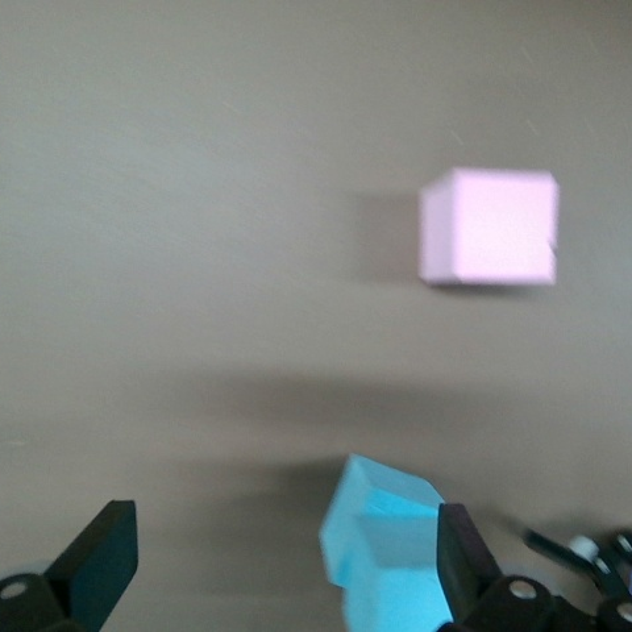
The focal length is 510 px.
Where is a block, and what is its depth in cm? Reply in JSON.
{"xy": [489, 220], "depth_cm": 29.2}
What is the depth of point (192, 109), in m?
0.327
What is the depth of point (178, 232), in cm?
33.2
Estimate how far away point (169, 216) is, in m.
0.331
